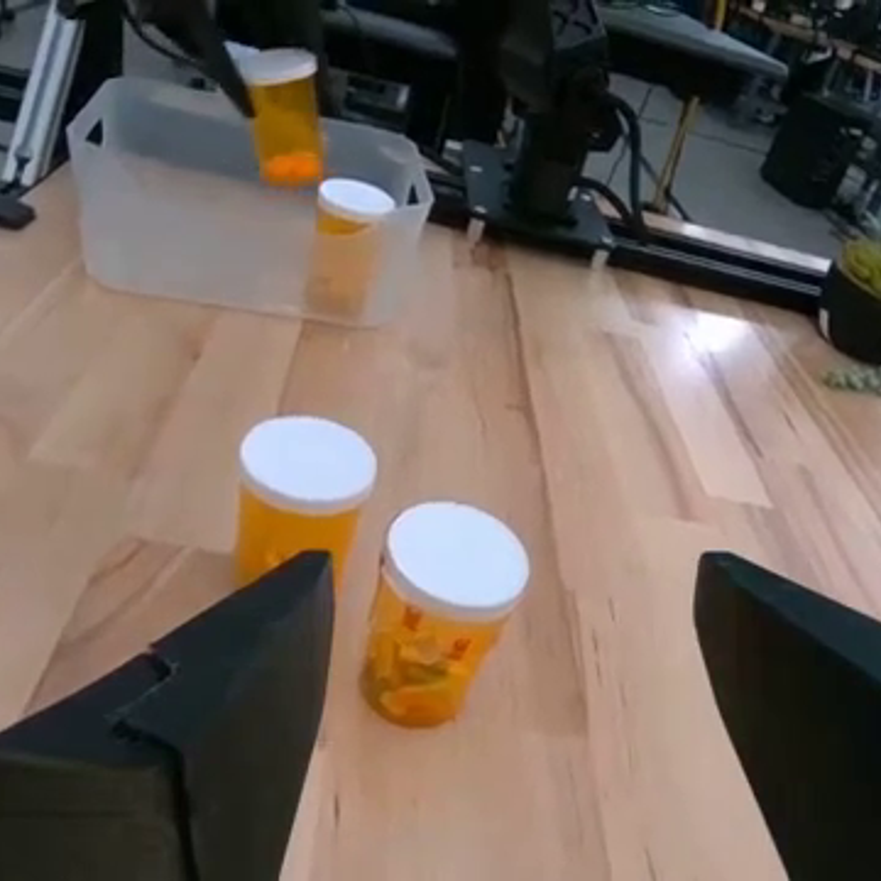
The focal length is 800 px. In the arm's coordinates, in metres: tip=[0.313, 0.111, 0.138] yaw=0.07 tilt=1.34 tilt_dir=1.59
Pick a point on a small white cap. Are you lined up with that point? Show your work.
Small white cap: at (353, 199)
Where the gripper would land if it went straight down: below the picture
Gap right in the picture ≈ -0.051 m
Gap up in the picture ≈ 0.368 m
Picture right, in the arm's axes = (cos(yaw), sin(yaw)) = (cos(0.07), sin(0.07)) = (0.998, 0.070)
Picture up, in the arm's axes = (-sin(yaw), cos(yaw)) = (-0.070, 0.998)
Move = gap right · picture right + gap up · picture up = -0.051 · (0.998, 0.070) + 0.368 · (-0.070, 0.998) = (-0.077, 0.364) m
Target = tip + move = (0.313, 0.111) + (-0.077, 0.364) = (0.236, 0.475) m
Distance to move = √((-0.077)² + 0.364²) = 0.372 m
Lined up (within 0.02 m)? 0.372 ≥ 0.02, so no
